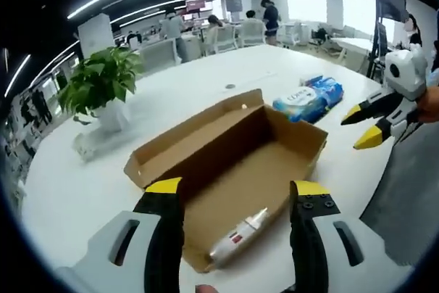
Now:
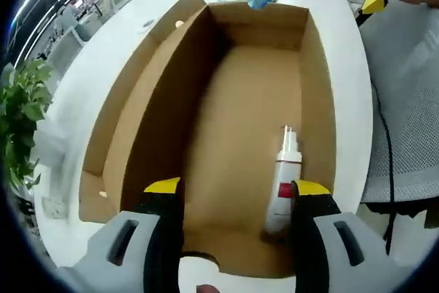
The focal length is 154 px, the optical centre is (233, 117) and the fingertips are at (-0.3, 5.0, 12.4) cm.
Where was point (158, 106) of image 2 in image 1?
[200, 157]
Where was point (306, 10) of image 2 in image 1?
[325, 134]
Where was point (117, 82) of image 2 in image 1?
[186, 122]
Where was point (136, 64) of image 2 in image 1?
[204, 117]
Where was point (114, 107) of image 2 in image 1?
[174, 137]
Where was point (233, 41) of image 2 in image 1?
[274, 137]
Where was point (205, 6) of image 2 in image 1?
[261, 105]
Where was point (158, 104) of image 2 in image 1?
[201, 156]
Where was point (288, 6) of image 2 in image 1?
[315, 127]
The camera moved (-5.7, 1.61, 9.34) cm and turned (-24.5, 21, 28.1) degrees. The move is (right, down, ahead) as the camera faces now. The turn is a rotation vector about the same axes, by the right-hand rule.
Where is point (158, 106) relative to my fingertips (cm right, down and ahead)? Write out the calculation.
In image 1: (200, 157)
Lens distortion: too large to triangulate
Estimated depth ≈ 13.8 cm
Right of the camera ≈ -7.3 cm
Down from the camera ≈ -1.1 cm
From the fingertips = (right, down, depth) − fingertips = (-7.3, -1.1, 13.8) − (-0.3, 5.0, 12.4) = (-7.0, -6.1, 1.4) cm
Would the fingertips close on that exact spot? no
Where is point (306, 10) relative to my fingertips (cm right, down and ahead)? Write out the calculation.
In image 1: (325, 134)
Lens distortion: too large to triangulate
Estimated depth ≈ 16.1 cm
Right of the camera ≈ 10.4 cm
Down from the camera ≈ -15.1 cm
From the fingertips = (right, down, depth) − fingertips = (10.4, -15.1, 16.1) − (-0.3, 5.0, 12.4) = (10.7, -20.1, 3.7) cm
Would the fingertips close on that exact spot? no
